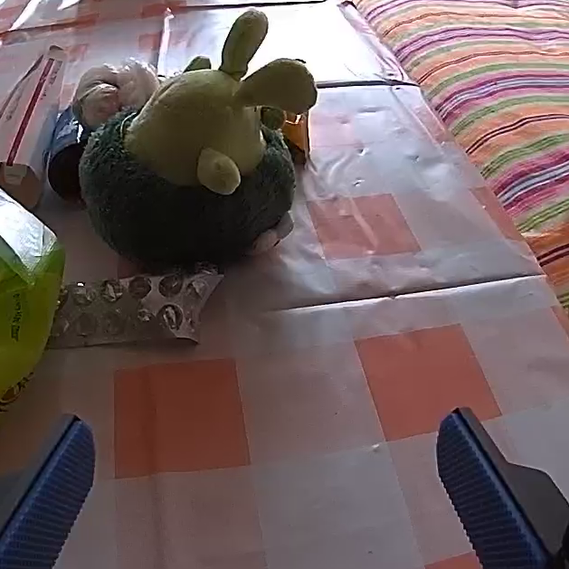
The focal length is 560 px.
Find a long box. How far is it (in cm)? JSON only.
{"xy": [27, 110], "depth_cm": 33.3}
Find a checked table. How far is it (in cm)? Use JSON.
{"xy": [267, 382], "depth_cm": 24.5}
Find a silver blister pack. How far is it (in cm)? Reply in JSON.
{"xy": [131, 305], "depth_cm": 25.6}
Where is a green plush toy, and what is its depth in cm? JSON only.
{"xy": [194, 174], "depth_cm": 24.7}
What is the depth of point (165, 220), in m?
0.254
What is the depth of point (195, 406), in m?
0.236
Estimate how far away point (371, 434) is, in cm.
22.6
